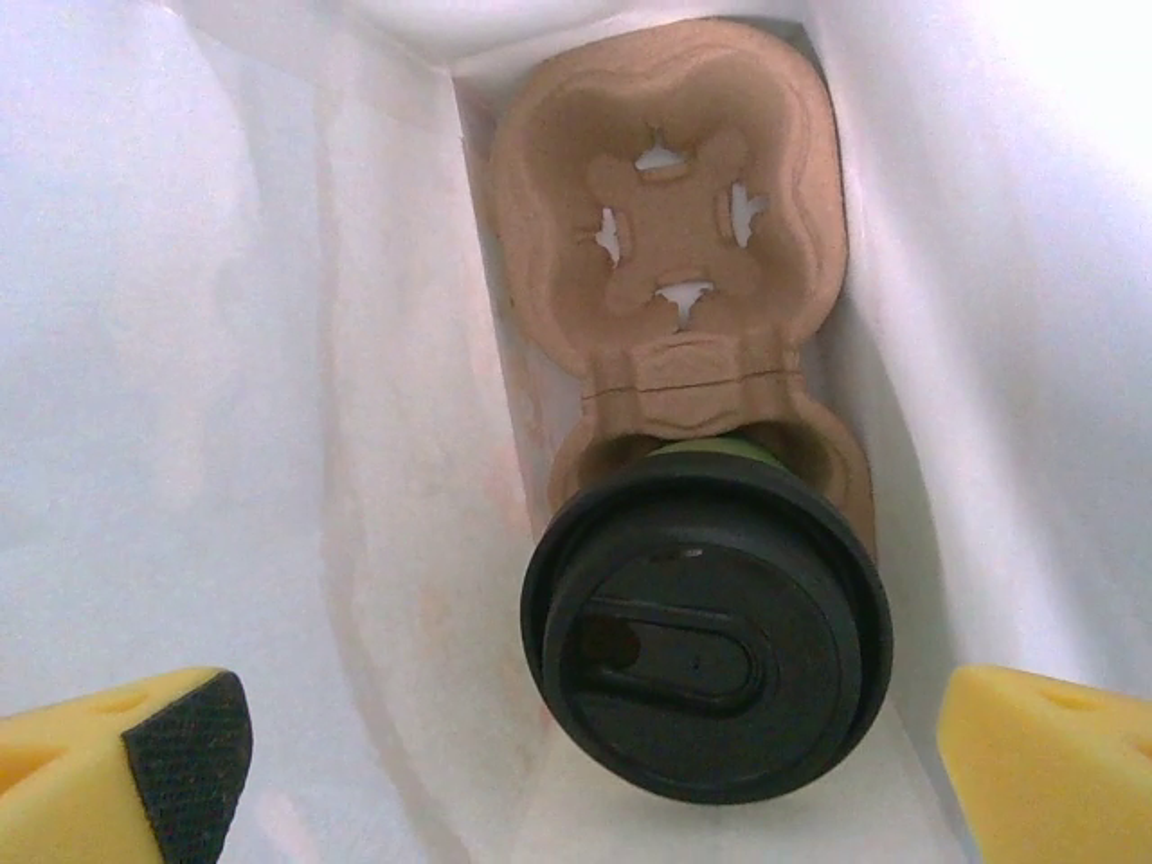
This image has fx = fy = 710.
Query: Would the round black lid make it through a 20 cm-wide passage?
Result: yes
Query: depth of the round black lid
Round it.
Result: about 16 cm
